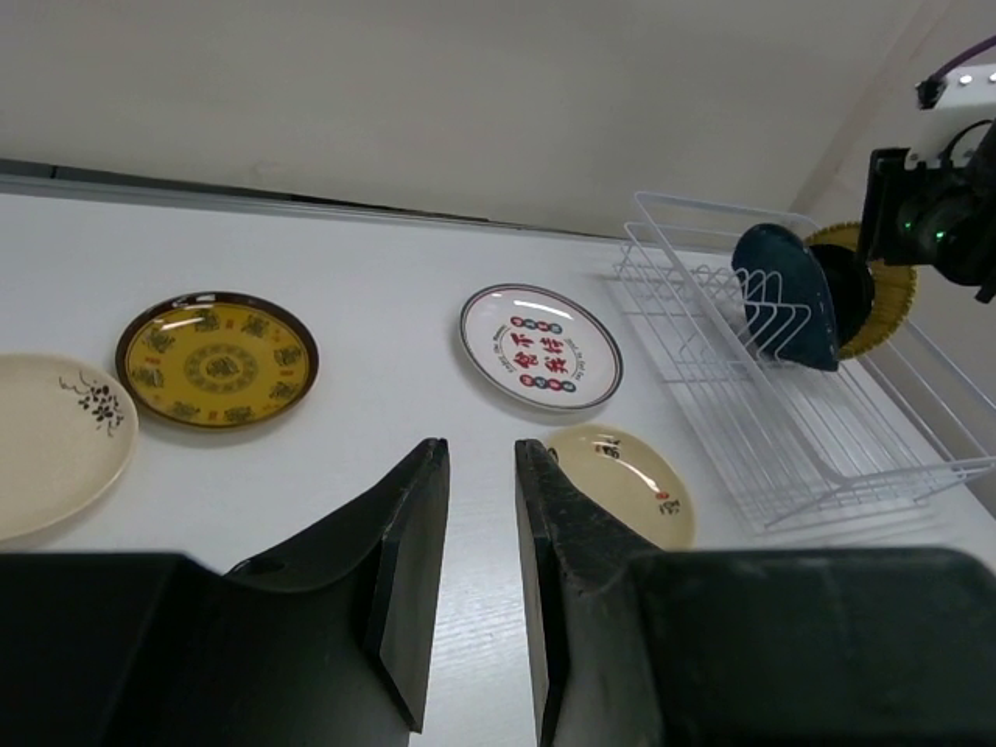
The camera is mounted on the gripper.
left or right of the jaws: the small cream plate at pixel (610, 466)
Right
What direction, left or right, puts the gripper in line with the yellow patterned plate at pixel (209, 358)?
Left
remaining end effector advance to the small cream plate at pixel (610, 466)?
About 20.7 cm
Is the yellow patterned plate at pixel (209, 358) beyond where the jaws end up after a 47 cm advance along their pointing direction? Reply YES or NO.
NO
